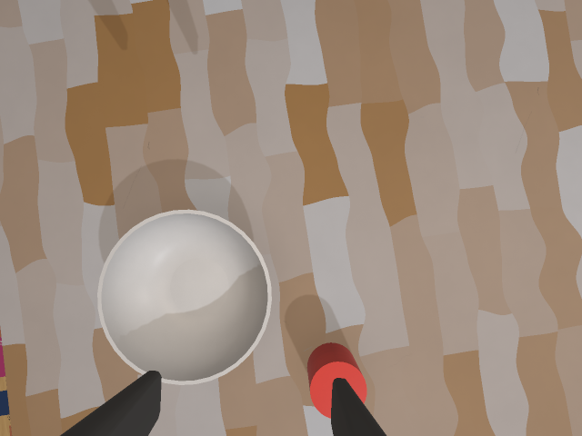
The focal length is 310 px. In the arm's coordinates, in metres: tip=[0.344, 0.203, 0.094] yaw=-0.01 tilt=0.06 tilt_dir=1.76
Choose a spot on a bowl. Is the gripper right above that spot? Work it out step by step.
Bowl: at (185, 296)
Going straight down, the gripper lands at: (274, 287)
Error right in the picture ≈ -0.079 m
Error up in the picture ≈ -0.011 m
Picture right, in the arm's axes = (cos(yaw), sin(yaw)) = (cos(-0.01), sin(-0.01)) = (1.000, -0.010)
Picture up, in the arm's axes = (-sin(yaw), cos(yaw)) = (0.010, 1.000)
Move = error right × picture right + error up × picture up = -0.079 × (1.000, -0.010) + (-0.011) × (0.010, 1.000) = (-0.079, -0.010) m
New position = tip + move = (0.344, 0.203) + (-0.079, -0.010) = (0.265, 0.193) m
Length of the move = √((-0.079)² + (-0.010)²) = 0.080 m
Lined up (within 0.02 m)? 0.080 ≥ 0.02, so no
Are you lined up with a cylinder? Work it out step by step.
Cylinder: at (329, 368)
Going straight down, the gripper lands at: (274, 287)
Error right in the picture ≈ 0.047 m
Error up in the picture ≈ -0.053 m
Picture right, in the arm's axes = (cos(yaw), sin(yaw)) = (cos(-0.01), sin(-0.01)) = (1.000, -0.010)
Picture up, in the arm's axes = (-sin(yaw), cos(yaw)) = (0.010, 1.000)
Move = error right × picture right + error up × picture up = 0.047 × (1.000, -0.010) + (-0.053) × (0.010, 1.000) = (0.046, -0.053) m
New position = tip + move = (0.344, 0.203) + (0.046, -0.053) = (0.390, 0.150) m
Length of the move = √(0.046² + (-0.053)²) = 0.070 m
Lined up (within 0.02 m)? 0.070 ≥ 0.02, so no
